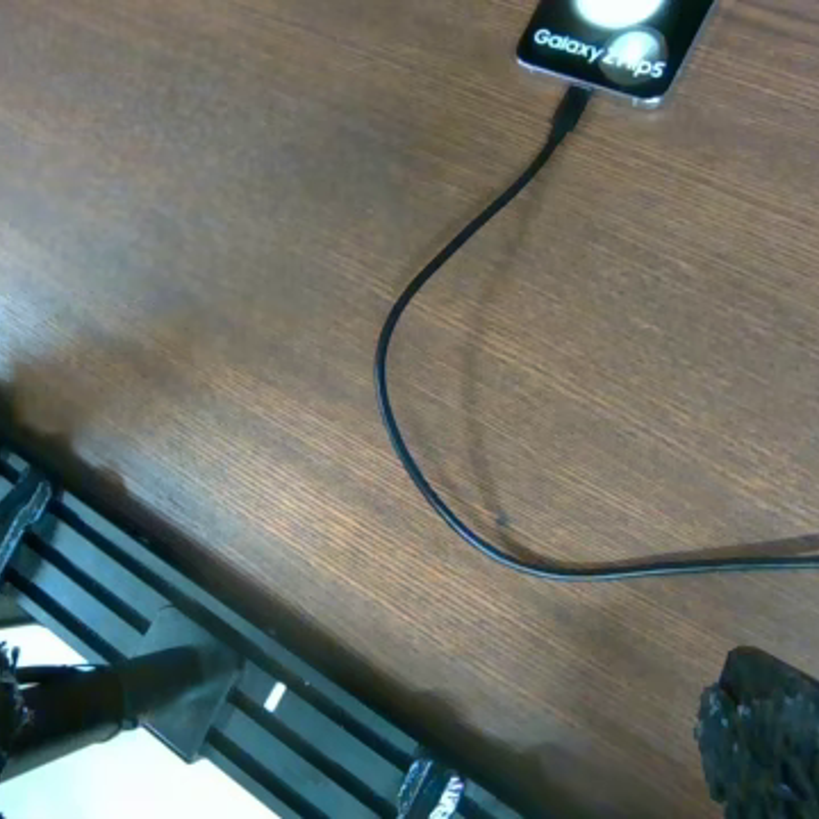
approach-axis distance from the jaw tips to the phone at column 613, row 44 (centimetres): 28.9
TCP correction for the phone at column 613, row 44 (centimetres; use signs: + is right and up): [10.6, 8.2]
